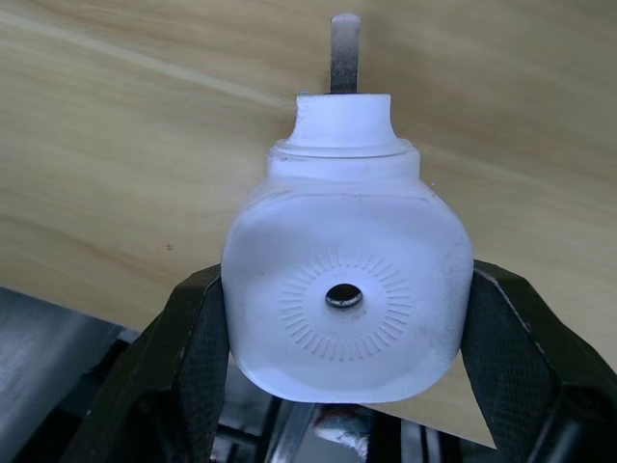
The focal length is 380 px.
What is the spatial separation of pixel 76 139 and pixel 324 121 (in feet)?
0.351

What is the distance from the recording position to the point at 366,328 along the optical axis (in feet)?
0.284

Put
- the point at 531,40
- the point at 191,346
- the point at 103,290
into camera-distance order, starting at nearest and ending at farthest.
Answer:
1. the point at 191,346
2. the point at 531,40
3. the point at 103,290

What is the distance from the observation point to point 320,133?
7.9 cm

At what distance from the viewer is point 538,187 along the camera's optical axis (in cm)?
12.3

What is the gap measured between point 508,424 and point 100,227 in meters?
0.151

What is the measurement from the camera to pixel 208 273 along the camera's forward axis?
9.1cm

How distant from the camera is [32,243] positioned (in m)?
0.156

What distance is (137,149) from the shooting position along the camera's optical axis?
137mm

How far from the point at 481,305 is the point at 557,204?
0.067m

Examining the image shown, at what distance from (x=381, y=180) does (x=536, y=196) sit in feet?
0.249

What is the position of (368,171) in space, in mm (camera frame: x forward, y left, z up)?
(78, -12, 13)

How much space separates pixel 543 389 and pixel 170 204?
0.130 meters

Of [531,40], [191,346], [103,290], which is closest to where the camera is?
[191,346]

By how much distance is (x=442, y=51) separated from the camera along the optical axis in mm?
108

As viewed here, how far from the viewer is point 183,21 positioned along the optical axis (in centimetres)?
11.5

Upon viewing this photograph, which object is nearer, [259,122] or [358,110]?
[358,110]

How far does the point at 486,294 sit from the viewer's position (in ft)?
0.263

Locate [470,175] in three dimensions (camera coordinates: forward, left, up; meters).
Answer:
(0.123, -0.053, 0.020)

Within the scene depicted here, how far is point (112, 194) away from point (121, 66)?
0.048 m

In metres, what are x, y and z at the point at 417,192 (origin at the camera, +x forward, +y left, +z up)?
(0.077, -0.022, 0.009)

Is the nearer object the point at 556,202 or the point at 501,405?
the point at 501,405

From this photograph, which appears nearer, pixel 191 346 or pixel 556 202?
pixel 191 346
